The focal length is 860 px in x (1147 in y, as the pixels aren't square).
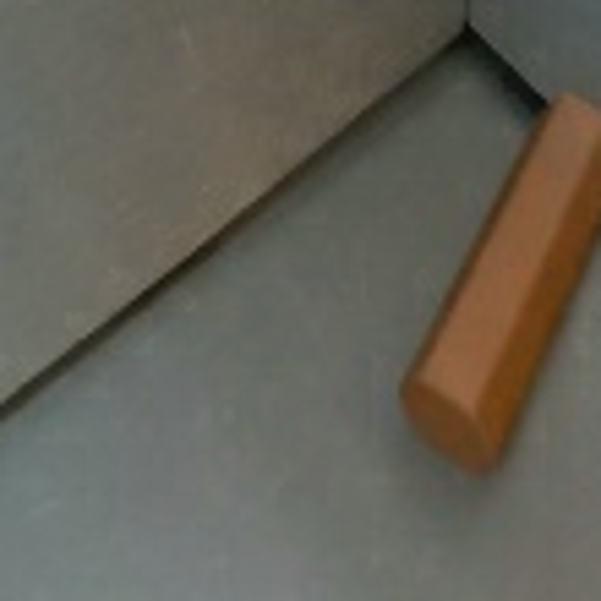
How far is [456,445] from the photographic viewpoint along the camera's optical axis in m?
0.250

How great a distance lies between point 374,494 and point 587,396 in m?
0.072

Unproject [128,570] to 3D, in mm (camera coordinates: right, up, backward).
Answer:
(-49, -59, -257)

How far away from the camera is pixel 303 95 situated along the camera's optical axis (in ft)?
1.004

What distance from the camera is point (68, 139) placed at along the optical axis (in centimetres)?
27.7

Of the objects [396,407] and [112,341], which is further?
[112,341]

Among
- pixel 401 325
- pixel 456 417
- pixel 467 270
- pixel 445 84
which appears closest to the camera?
pixel 456 417

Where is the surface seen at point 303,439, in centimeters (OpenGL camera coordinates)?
(0.1, -3.3, -26.9)

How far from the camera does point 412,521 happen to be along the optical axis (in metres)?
0.254

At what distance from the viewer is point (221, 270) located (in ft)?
0.988

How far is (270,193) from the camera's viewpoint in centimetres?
31.4

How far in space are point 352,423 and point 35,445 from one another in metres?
0.099

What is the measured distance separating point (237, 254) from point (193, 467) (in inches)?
2.43

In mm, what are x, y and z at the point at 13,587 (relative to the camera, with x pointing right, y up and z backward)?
(-82, -62, -258)

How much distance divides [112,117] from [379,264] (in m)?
0.095

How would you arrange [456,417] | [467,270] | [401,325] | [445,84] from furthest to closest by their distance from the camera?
[445,84] > [401,325] > [467,270] > [456,417]

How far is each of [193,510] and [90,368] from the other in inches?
2.13

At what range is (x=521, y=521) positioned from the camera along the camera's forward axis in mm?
250

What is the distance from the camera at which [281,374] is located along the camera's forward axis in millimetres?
280

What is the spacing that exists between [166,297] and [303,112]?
0.224 feet

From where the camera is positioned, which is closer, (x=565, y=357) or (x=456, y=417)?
(x=456, y=417)

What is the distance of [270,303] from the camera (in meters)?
0.293
